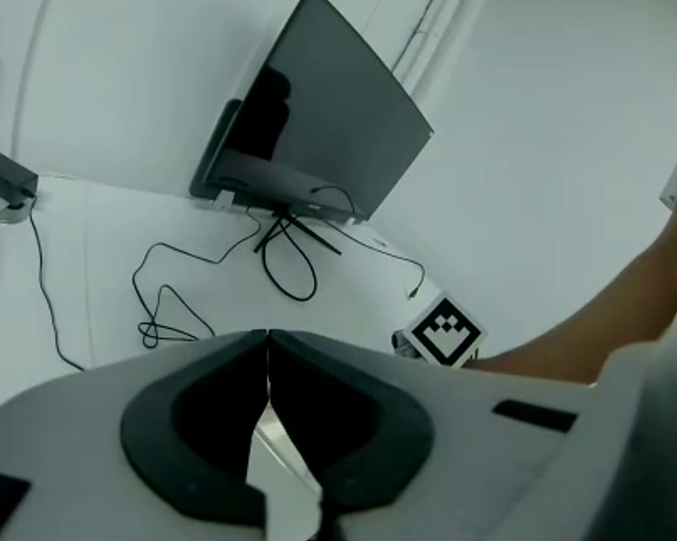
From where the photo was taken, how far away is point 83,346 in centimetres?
17.8

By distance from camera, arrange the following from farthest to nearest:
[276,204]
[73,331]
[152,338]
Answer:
[276,204]
[152,338]
[73,331]

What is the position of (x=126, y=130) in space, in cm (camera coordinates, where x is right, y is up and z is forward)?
(-41.5, 26.9, 33.5)

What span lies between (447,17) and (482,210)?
777mm

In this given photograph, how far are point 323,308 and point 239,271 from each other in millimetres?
182

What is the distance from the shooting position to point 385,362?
89mm

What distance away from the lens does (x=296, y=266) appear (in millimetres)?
569

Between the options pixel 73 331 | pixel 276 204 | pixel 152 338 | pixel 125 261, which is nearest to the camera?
pixel 73 331

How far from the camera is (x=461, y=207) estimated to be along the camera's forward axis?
108.9cm

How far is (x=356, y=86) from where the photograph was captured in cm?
41.1

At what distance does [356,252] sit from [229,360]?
809 mm

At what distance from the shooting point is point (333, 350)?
95mm

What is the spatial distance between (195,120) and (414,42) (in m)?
0.845

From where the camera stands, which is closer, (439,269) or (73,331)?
(73,331)

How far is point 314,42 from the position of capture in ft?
0.952

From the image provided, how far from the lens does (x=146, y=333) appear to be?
24.1 centimetres

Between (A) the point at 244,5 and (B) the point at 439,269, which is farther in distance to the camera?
(B) the point at 439,269

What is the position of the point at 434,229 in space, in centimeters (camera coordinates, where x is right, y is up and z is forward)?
(43.6, 17.2, 115.8)

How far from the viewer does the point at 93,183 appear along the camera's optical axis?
0.310 m

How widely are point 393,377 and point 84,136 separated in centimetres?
59.9

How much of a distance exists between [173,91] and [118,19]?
18.2 cm

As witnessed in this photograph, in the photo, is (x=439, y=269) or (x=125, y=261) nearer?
(x=125, y=261)

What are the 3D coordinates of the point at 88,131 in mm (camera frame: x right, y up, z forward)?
(-470, 247, 279)
